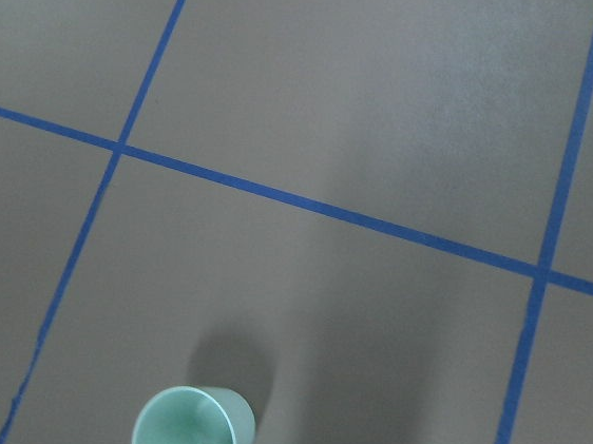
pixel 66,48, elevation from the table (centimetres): 0
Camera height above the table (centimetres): 42
